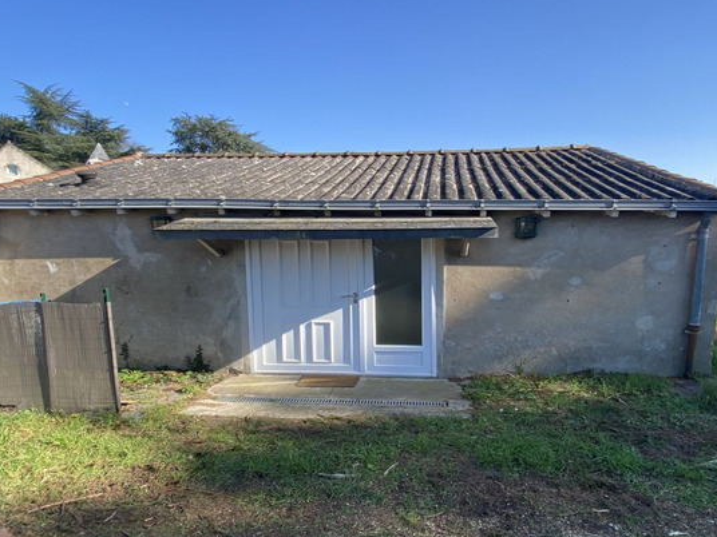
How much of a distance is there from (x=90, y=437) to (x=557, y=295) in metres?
5.84

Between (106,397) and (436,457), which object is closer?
(436,457)

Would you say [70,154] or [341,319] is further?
[70,154]

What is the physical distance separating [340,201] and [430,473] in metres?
3.61

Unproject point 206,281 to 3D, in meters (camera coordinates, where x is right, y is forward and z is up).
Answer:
(-2.25, 6.63, -0.19)

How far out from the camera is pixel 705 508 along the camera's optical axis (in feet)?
9.96

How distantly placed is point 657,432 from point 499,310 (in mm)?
2356

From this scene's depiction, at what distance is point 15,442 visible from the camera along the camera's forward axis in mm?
4485

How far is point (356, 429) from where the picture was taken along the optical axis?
4639 mm

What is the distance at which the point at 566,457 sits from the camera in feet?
12.5

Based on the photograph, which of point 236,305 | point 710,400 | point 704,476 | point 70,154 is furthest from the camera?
point 70,154

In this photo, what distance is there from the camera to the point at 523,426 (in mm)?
4516

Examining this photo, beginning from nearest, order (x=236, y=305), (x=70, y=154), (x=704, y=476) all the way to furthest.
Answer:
(x=704, y=476) < (x=236, y=305) < (x=70, y=154)

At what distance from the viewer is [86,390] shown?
514 cm

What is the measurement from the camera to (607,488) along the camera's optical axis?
335 centimetres

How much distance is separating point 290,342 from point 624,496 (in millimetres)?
4650

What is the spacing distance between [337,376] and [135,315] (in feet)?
10.7

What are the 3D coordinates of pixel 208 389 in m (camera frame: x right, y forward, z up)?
(-2.07, 6.13, -1.69)

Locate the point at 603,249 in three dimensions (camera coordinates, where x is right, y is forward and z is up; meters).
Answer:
(3.42, 5.63, 0.27)

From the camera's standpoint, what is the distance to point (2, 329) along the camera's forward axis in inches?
207

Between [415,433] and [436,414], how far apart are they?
576 millimetres

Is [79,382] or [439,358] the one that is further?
[439,358]

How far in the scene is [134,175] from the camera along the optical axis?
825 cm
